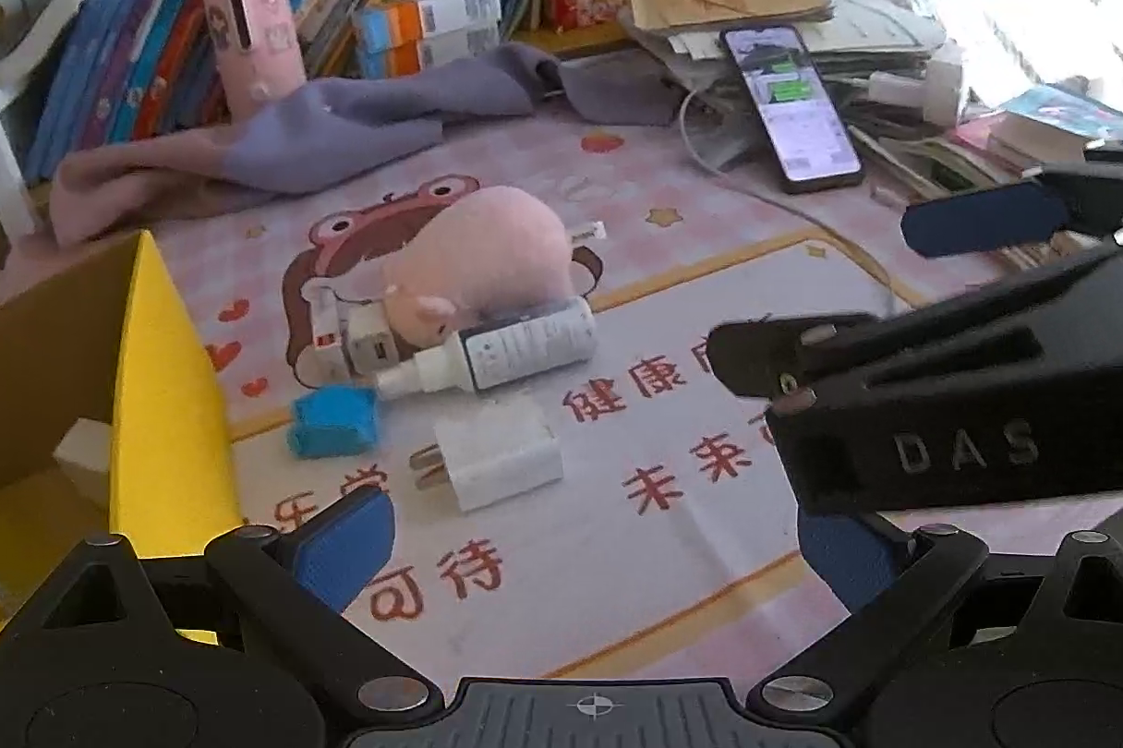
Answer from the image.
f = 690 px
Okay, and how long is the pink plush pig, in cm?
Best guess, 10.4 cm.

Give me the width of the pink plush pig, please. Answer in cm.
Best guess: 6.3 cm.

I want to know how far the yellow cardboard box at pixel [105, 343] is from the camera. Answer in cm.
Maybe 29.6 cm.

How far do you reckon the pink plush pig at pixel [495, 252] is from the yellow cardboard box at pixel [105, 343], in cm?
Around 21.9 cm, point to point.

